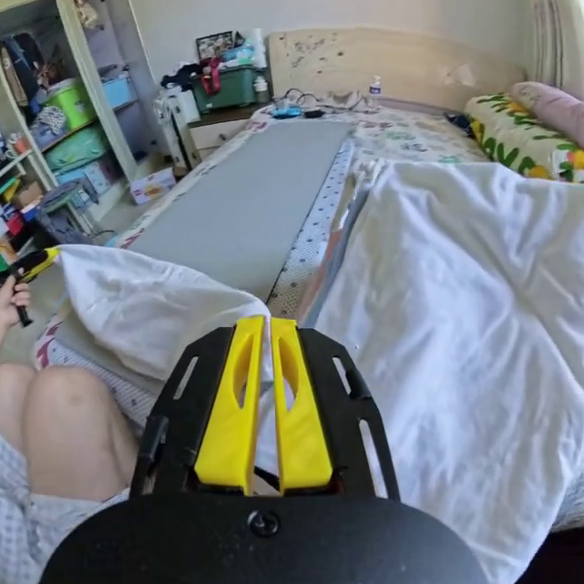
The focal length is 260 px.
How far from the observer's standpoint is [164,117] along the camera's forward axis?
7.187 ft

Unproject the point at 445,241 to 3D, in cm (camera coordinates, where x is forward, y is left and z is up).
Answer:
(29.1, -18.9, 6.6)

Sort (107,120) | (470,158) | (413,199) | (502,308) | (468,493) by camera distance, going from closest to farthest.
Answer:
(468,493)
(502,308)
(413,199)
(470,158)
(107,120)

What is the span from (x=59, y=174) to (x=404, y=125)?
10.763 ft

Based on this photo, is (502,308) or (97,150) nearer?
(502,308)

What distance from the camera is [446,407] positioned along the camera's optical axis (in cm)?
21.7

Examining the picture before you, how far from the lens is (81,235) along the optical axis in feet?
6.564

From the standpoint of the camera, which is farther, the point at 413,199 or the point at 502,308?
the point at 413,199

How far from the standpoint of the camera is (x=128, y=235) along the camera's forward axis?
0.863m

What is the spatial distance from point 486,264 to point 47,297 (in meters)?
3.048

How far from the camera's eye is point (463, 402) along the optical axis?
21.7 centimetres

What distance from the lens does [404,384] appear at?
0.778ft

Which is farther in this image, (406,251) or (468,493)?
(406,251)

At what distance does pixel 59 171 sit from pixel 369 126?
117.81 inches

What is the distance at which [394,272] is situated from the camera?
31.1cm

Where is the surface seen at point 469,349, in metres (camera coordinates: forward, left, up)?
(0.235, -0.190, -0.054)

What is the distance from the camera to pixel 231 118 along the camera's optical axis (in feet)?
6.976

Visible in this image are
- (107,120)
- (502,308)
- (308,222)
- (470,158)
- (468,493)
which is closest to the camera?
(468,493)

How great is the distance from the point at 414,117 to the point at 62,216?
330.1 cm

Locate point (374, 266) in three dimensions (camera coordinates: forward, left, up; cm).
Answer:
(33.3, -10.9, 3.5)

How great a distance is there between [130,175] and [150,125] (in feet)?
2.904

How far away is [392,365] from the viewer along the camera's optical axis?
25.4 cm

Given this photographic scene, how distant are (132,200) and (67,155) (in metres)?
0.955
